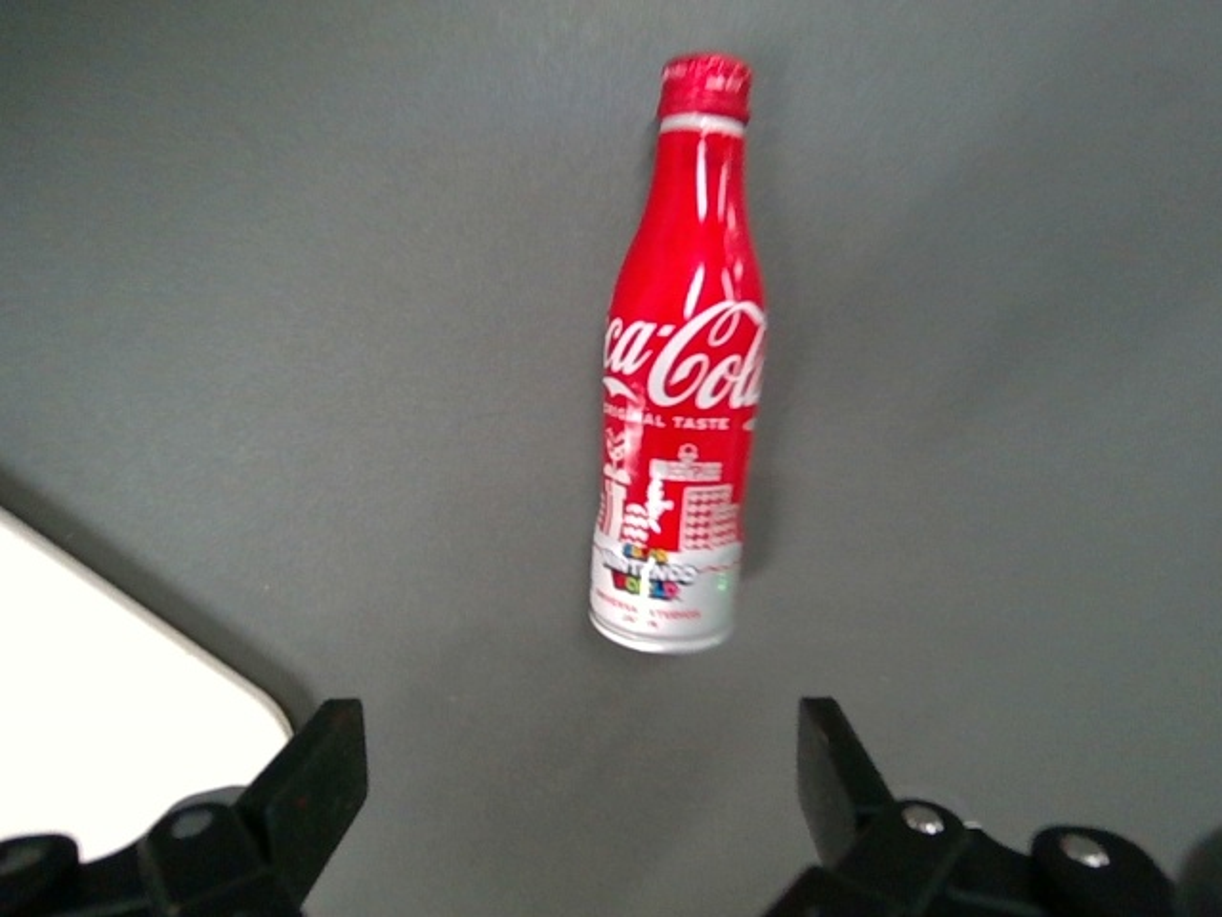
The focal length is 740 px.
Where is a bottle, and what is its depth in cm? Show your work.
Location: (678, 381)
Edges: (664, 652), (704, 53)
Span in pixels = sqrt((704 - 664)**2 + (652 - 53)**2) = 600 px
Actual span ~ 17.9 cm
Depth = focal length * actual span / span in pixels = 740 * 17.9 / 600 = 22.1 cm
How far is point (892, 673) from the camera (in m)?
0.30
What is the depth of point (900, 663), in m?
0.30
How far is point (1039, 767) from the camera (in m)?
0.32
